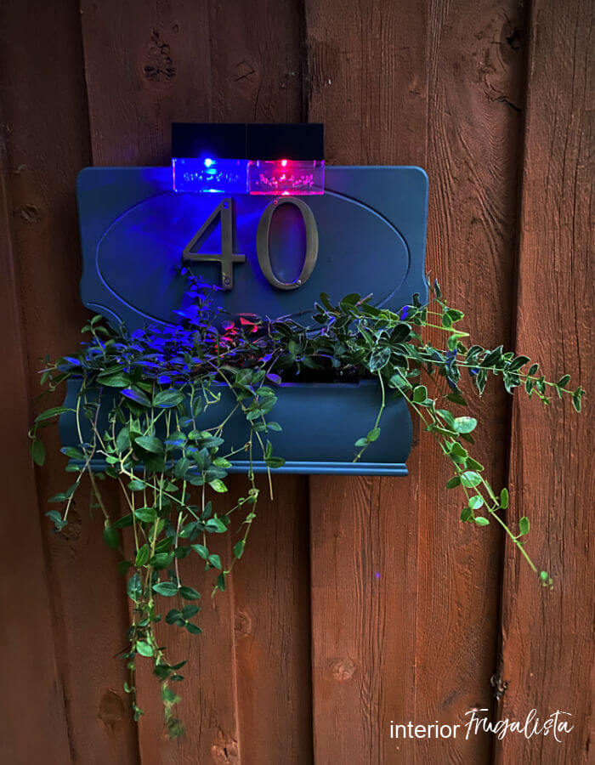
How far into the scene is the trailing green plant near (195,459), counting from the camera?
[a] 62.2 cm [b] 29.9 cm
[a]
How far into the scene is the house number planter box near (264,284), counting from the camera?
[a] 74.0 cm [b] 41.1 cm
[a]
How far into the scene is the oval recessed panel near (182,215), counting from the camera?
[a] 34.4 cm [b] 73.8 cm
[b]
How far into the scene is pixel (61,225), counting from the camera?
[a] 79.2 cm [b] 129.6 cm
[a]
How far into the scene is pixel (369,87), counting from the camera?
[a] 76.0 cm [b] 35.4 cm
[a]
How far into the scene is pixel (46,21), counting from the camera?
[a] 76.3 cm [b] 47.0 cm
[a]
